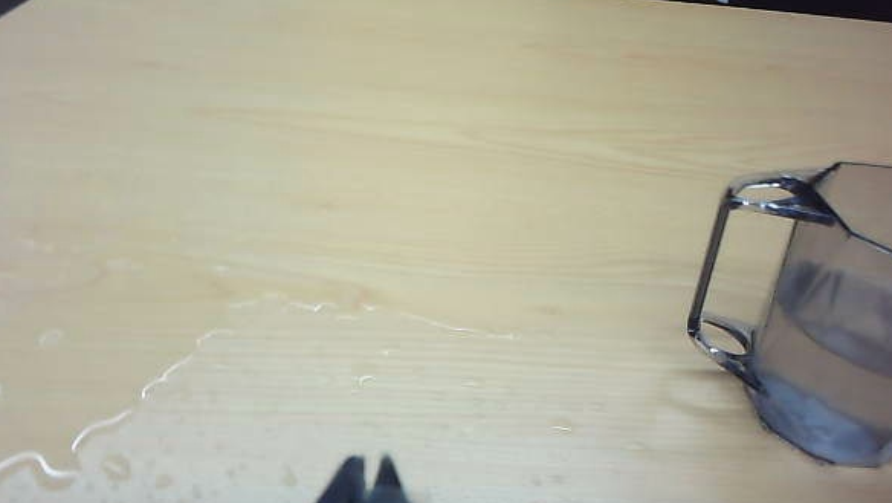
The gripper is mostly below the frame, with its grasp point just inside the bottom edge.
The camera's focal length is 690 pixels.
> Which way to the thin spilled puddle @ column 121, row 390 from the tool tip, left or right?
Left.
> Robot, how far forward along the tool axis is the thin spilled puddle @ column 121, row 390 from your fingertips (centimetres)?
14.5 cm.
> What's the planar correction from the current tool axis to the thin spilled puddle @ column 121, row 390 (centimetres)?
12.0 cm to the left, then 12.2 cm down.
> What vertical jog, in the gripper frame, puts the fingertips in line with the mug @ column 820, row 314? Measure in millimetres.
79 mm down.
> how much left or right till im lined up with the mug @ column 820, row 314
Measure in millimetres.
148 mm to the right.
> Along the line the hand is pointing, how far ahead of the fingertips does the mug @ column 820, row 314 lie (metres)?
0.141 m.
